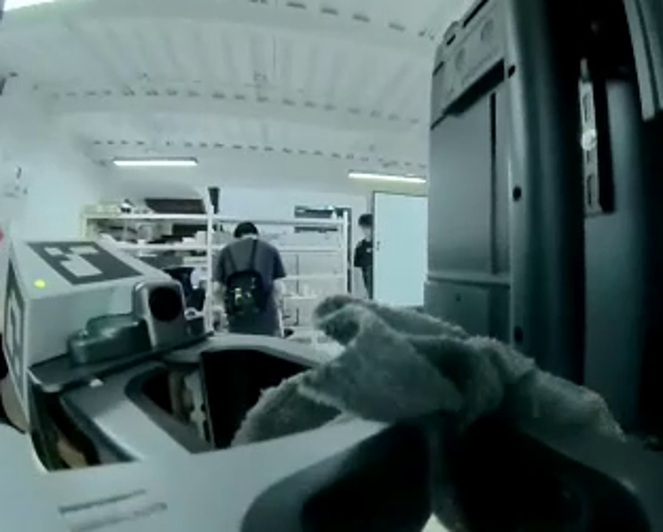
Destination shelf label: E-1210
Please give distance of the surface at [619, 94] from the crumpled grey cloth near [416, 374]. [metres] approx. 0.276 meters
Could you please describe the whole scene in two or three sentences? This is an indoor room, perhaps a workshop or lab, with a person wearing a backpack facing shelves in the background and another person partly visible by a pale, door-like panel. In the foreground are pale and dark equipment, a crumpled fuzzy cloth and a box with a black-and-white marker pattern. A tall dark cabinet-like structure fills the right side.
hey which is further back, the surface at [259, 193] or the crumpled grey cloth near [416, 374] the surface at [259, 193]
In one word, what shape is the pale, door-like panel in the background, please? Rectangular
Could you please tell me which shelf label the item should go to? Shelf label E-1210
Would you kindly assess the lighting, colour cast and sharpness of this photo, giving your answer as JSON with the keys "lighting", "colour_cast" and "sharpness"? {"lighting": "bright ceiling lights with dark foreground areas", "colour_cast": "muted blue-green", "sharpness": "soft and slightly blurry"}
